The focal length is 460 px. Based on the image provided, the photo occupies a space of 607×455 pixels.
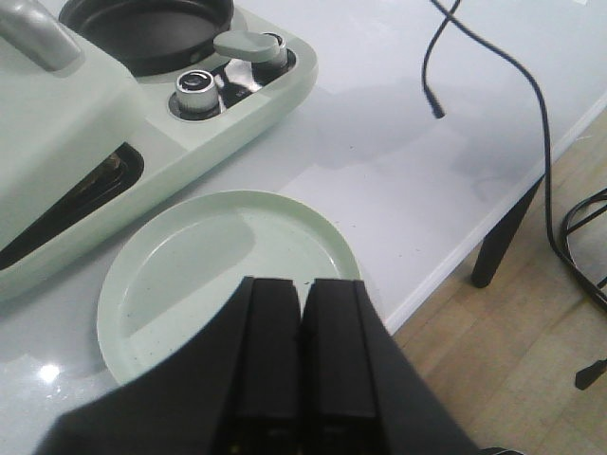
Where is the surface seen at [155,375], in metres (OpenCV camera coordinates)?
(-0.023, 0.027, 0.074)

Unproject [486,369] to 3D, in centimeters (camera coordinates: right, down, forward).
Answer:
(45.4, 40.7, 117.2)

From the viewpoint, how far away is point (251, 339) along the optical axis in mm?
89

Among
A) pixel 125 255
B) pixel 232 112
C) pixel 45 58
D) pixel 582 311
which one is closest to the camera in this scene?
pixel 45 58

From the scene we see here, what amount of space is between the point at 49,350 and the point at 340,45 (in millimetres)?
436

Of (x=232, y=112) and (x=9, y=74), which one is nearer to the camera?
(x=9, y=74)

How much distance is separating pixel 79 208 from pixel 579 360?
1.281 m

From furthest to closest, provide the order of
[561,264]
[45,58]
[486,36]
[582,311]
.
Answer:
1. [561,264]
2. [582,311]
3. [486,36]
4. [45,58]

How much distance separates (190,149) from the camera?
1.199 ft

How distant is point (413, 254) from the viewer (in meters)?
0.376

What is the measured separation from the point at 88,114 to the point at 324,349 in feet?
0.851

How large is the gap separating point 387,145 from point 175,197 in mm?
206

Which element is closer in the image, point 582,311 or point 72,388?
point 72,388

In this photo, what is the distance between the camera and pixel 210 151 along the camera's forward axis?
1.251 feet

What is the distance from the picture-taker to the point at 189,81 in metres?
0.384

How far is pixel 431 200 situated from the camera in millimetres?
412

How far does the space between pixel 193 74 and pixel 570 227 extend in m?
1.391

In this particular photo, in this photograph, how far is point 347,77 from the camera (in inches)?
20.53

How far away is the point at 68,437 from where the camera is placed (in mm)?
60

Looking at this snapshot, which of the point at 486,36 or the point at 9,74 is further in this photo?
the point at 486,36

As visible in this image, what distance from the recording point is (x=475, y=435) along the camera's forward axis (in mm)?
1073

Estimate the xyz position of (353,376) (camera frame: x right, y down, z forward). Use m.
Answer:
(0.008, 0.029, 0.078)

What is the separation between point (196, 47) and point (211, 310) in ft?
0.777
